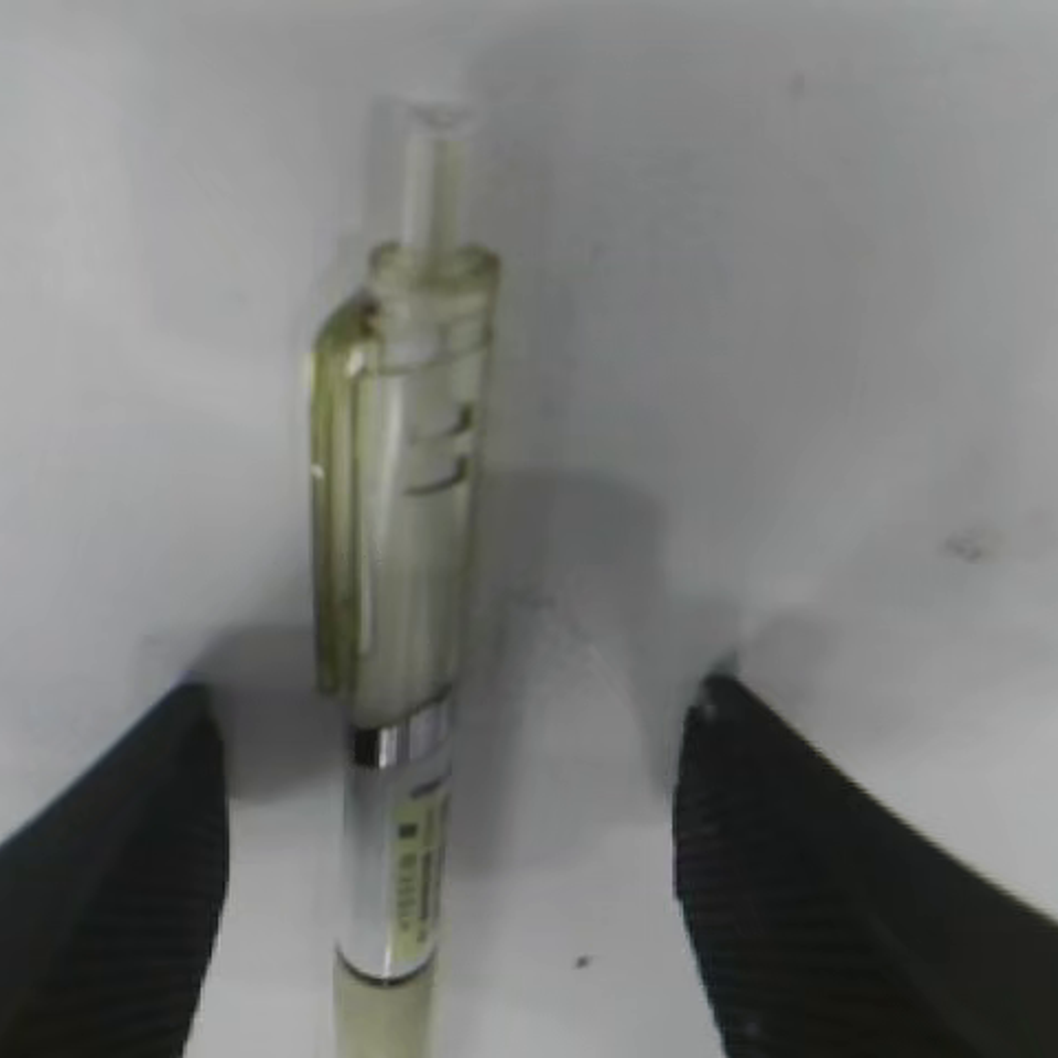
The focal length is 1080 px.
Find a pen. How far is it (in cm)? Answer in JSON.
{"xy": [404, 347], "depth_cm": 8.8}
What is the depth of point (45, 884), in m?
0.079
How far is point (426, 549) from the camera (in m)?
0.097
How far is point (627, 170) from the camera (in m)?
0.090
